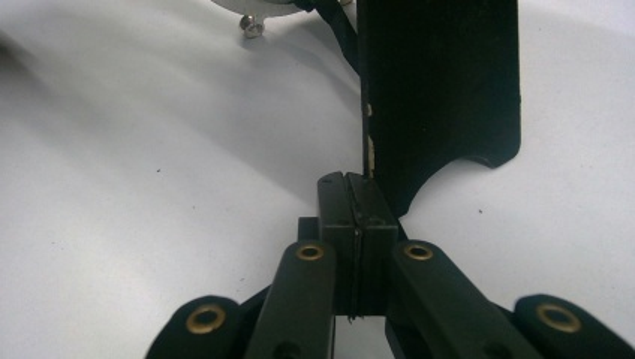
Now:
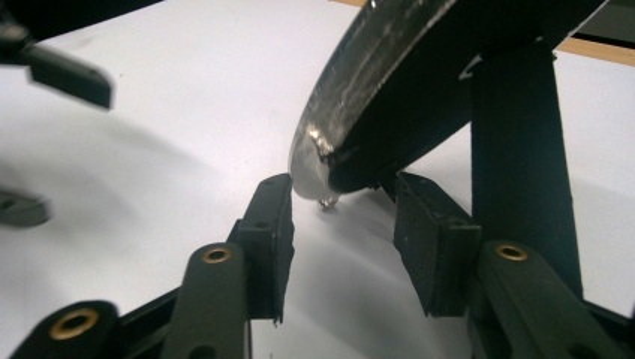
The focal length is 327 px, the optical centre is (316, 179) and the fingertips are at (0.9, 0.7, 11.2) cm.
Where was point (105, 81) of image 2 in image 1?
out of view
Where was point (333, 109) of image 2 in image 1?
out of view
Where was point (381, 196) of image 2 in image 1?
[318, 27]
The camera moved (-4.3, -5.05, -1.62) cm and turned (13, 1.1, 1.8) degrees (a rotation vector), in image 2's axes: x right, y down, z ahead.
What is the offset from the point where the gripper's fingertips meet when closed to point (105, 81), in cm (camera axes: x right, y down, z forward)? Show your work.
In image 1: out of view, so can't triangulate
Estimated depth ≈ 17.5 cm
Right of the camera = (x − centre x) × depth / focal length = (105 − 316) × 17.5 / 327 = -11.3 cm
Down from the camera = (y − centre y) × depth / focal length = (81 − 179) × 17.5 / 327 = -5.2 cm
From the fingertips = (right, down, depth) − fingertips = (-11.3, -5.2, 17.5) − (0.9, 0.7, 11.2) = (-12.2, -5.9, 6.3) cm
Between the fingers? no
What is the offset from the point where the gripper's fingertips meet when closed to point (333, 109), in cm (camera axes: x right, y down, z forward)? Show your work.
In image 1: out of view, so can't triangulate
Estimated depth ≈ 9.7 cm
Right of the camera = (x − centre x) × depth / focal length = (333 − 316) × 9.7 / 327 = 0.5 cm
Down from the camera = (y − centre y) × depth / focal length = (109 − 179) × 9.7 / 327 = -2.1 cm
From the fingertips = (right, down, depth) − fingertips = (0.5, -2.1, 9.7) − (0.9, 0.7, 11.2) = (-0.4, -2.8, -1.5) cm
Between the fingers? no
